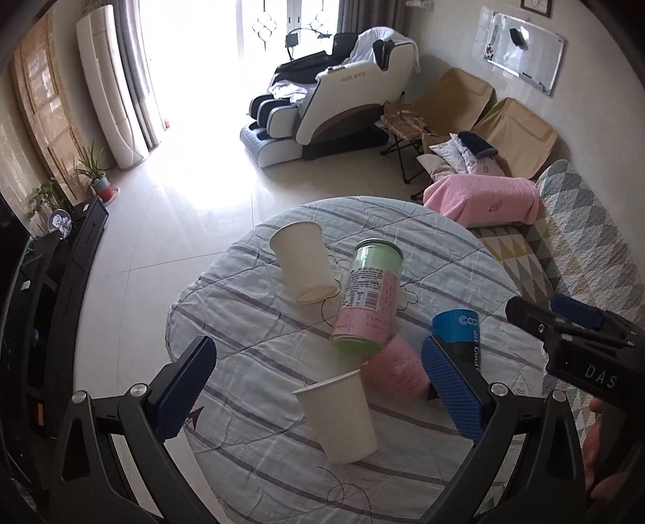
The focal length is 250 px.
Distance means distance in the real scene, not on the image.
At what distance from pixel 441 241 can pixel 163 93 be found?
10.097ft

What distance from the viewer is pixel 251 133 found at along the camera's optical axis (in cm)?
159.0

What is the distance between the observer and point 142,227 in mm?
1303

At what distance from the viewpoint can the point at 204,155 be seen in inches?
69.27

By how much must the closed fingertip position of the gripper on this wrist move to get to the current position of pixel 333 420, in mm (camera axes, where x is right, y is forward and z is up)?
(15, 59, -102)

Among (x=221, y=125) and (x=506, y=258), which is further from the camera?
(x=221, y=125)

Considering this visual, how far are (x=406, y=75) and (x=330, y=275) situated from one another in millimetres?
1949

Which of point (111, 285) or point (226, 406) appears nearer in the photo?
point (226, 406)

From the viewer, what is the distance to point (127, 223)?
132.3 centimetres

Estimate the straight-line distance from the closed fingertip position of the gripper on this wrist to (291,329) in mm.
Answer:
174

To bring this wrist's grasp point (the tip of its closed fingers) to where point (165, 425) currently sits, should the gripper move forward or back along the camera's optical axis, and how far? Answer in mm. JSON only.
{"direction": "back", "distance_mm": 72}

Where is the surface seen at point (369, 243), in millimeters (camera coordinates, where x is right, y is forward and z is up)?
(64, 302, 27)

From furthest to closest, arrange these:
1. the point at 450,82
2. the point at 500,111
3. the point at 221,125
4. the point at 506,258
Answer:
the point at 221,125 → the point at 450,82 → the point at 500,111 → the point at 506,258

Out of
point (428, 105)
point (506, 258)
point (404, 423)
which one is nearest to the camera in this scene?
point (404, 423)

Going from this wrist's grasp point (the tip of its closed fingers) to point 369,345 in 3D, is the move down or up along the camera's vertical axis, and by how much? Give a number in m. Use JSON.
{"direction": "down", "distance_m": 0.045}

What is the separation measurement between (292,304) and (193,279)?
98.7cm

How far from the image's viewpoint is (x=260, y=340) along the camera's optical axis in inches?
11.19

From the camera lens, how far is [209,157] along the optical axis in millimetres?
1742

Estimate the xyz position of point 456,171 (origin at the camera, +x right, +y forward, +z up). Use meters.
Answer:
(0.741, 1.099, 0.494)

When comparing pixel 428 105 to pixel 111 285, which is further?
pixel 428 105

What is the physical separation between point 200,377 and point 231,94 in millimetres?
2907

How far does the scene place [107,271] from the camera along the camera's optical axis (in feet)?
3.635

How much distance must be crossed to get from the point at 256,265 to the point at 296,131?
138.8cm

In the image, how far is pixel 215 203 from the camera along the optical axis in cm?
143.1

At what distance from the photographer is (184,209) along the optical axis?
1395 millimetres

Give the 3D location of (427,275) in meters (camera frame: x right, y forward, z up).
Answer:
(0.165, 0.346, -0.016)

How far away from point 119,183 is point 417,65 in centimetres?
267.4
